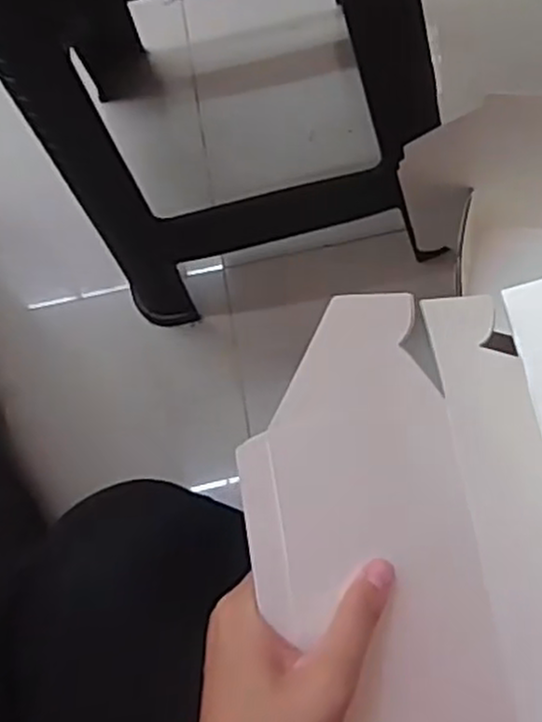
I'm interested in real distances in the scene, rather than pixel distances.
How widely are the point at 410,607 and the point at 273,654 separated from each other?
0.244 ft

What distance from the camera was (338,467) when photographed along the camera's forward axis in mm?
335

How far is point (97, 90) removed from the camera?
0.935 metres

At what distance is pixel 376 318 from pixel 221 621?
15.1 cm

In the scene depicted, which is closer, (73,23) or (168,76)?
(73,23)

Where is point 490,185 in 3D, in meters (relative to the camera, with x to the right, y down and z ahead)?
(0.181, -0.144, 0.593)

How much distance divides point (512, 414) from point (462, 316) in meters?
0.060

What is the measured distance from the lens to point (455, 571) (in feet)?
1.179

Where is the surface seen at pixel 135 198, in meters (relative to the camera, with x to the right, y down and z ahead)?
(-0.107, -0.135, 0.656)

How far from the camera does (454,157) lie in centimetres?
57.5

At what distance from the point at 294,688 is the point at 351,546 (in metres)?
0.064

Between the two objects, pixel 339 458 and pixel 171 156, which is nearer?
pixel 339 458

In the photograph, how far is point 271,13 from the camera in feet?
3.050

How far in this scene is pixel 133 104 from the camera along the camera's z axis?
94.0 centimetres

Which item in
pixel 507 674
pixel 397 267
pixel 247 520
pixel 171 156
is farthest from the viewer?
pixel 171 156

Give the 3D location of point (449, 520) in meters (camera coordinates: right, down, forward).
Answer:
(0.089, 0.079, 0.363)

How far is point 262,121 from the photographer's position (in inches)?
35.40

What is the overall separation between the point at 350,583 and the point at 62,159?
17.49 inches

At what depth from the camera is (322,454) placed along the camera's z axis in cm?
33.2

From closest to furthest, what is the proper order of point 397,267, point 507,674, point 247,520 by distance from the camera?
point 247,520 → point 507,674 → point 397,267

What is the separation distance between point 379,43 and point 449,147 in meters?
0.093

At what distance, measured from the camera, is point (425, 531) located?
0.356m

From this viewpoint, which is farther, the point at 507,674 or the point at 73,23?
the point at 73,23
